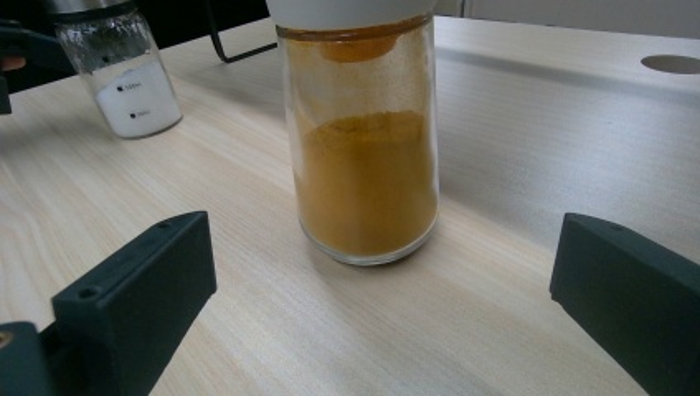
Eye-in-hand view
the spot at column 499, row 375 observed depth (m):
0.144
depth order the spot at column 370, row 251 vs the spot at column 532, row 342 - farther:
spot at column 370, row 251
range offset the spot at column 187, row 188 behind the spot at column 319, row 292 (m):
0.083
